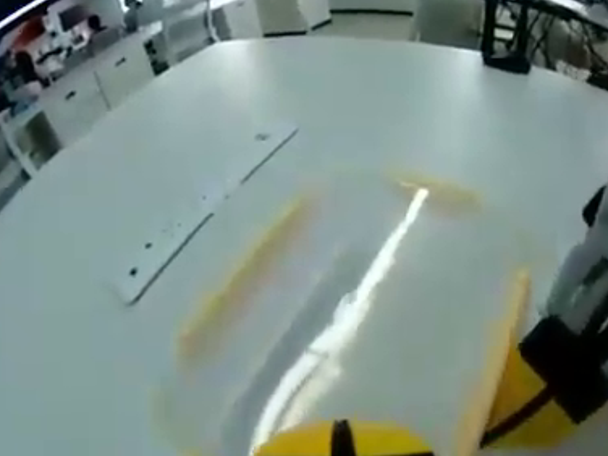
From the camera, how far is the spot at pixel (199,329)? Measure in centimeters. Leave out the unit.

25.3

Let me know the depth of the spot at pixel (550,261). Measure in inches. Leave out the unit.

9.1

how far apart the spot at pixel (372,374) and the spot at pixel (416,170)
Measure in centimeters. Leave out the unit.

21.8

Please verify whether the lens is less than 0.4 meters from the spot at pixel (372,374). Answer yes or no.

yes

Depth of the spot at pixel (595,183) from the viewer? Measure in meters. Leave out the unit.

0.282

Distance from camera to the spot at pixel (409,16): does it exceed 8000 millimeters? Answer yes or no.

no

